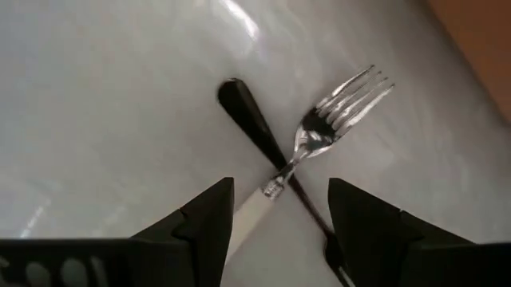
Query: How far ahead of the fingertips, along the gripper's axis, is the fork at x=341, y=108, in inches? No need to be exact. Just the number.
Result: 2
